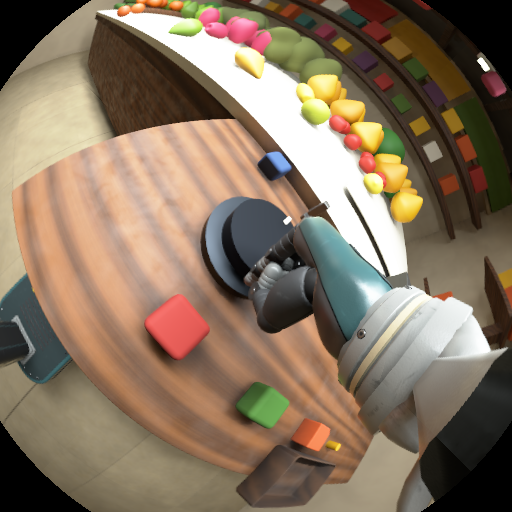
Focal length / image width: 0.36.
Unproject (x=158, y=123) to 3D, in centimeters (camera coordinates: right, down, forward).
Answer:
(-43.1, -58.5, 58.1)

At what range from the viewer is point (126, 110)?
0.66 metres

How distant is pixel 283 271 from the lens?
0.17 meters

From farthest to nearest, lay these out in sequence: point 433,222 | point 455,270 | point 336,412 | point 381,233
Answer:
point 433,222, point 455,270, point 381,233, point 336,412

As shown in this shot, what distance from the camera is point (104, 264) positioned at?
0.15m

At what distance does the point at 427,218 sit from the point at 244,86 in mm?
3287

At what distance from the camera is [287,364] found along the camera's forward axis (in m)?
0.24

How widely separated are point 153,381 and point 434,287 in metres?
2.55

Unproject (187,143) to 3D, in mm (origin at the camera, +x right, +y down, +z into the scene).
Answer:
(-116, -190, 255)

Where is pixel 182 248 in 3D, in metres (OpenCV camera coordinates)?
(-0.088, -0.009, 0.208)

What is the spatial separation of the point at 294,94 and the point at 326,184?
0.70 m

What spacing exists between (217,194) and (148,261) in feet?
0.47

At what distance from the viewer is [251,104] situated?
351 mm

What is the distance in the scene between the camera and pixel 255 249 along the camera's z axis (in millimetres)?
211

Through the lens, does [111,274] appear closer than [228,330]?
Yes

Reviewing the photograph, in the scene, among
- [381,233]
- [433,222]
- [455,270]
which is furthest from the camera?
[433,222]

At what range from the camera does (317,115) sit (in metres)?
0.50

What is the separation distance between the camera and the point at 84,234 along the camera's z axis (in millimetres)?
139

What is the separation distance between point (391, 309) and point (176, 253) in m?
0.21

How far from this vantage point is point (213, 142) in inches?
11.41

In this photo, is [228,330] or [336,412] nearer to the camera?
[228,330]

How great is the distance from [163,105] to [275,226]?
0.76m

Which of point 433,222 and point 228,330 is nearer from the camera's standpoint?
point 228,330
